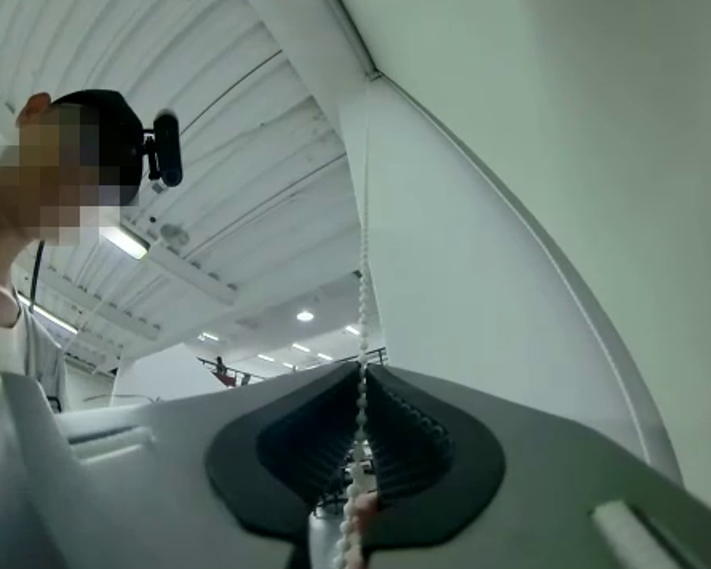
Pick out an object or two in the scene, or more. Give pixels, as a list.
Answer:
- chain [363, 282]

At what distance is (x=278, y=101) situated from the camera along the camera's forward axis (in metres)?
1.044

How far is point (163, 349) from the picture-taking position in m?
2.844

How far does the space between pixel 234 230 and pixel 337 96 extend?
1279 millimetres

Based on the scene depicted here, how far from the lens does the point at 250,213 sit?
5.357 feet

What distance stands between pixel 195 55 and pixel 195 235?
1.305 metres

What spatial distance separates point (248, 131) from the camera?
1.161 meters

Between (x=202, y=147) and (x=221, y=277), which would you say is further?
(x=221, y=277)

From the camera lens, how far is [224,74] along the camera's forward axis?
878mm

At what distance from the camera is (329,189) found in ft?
5.088

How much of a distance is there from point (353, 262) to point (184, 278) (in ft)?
4.908

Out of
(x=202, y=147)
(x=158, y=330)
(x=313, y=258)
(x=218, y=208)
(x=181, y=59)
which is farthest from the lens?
(x=158, y=330)

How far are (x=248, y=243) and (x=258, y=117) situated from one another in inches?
40.21

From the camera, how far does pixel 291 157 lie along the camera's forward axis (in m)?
1.330

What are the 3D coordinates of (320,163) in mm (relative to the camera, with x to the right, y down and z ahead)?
(-228, -750, 1385)

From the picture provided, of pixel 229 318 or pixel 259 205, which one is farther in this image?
pixel 229 318

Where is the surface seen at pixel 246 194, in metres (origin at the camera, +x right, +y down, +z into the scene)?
(-0.749, -0.599, 1.499)

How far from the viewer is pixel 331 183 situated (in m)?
1.509
